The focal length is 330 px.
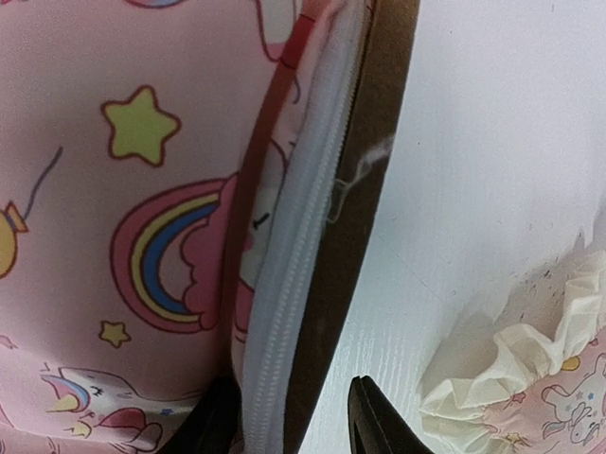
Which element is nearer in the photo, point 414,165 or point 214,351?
point 214,351

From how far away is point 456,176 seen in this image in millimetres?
171

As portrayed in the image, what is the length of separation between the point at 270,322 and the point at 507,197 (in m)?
0.170

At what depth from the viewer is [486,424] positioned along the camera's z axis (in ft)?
0.472

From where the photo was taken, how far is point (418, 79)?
0.557ft

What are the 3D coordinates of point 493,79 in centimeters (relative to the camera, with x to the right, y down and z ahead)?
(12.7, -9.5, 16.7)

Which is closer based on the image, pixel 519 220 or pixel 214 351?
pixel 214 351

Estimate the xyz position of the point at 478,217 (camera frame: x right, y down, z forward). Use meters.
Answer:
(0.108, -0.006, 0.172)

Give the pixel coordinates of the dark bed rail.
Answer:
(365,189)

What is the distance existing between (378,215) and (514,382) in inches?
4.99

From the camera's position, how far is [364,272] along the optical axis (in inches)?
6.90

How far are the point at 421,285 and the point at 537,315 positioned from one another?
95mm

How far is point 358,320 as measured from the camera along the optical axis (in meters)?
0.177

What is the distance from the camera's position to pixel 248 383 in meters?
0.078

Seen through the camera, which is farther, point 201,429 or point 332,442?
point 332,442

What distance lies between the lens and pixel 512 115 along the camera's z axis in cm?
16.8

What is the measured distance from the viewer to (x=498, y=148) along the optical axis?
0.169 metres

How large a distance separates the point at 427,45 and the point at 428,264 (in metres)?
0.133
